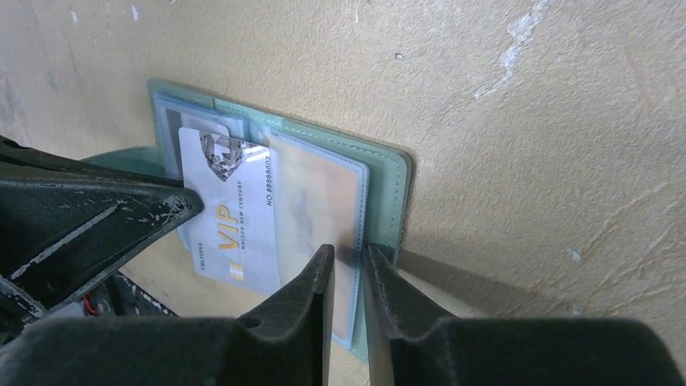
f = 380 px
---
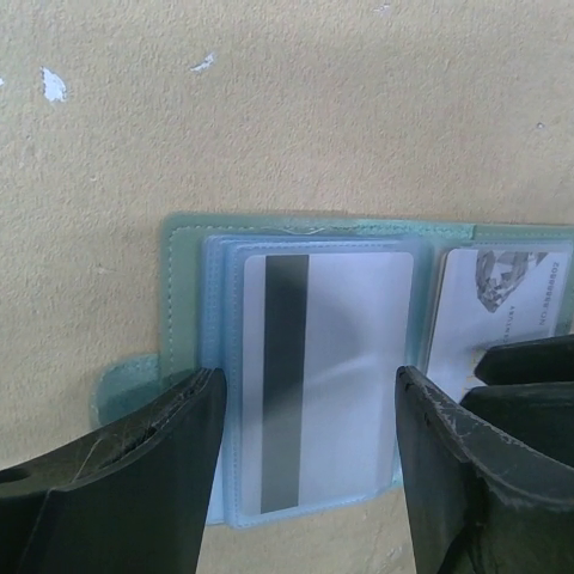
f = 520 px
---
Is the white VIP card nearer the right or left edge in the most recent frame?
right
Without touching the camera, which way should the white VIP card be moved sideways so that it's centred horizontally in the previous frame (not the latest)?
right
